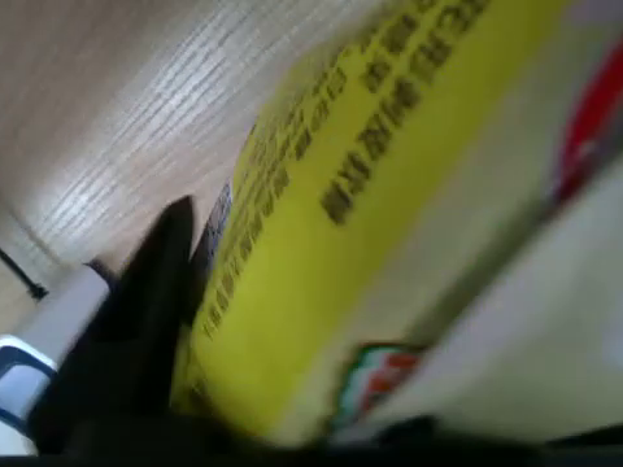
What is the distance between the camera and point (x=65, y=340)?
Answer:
21.3 cm.
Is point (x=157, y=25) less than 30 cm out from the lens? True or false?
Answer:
True.
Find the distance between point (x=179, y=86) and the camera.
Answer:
19.4 cm.
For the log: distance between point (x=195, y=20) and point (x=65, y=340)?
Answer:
17.3 cm.
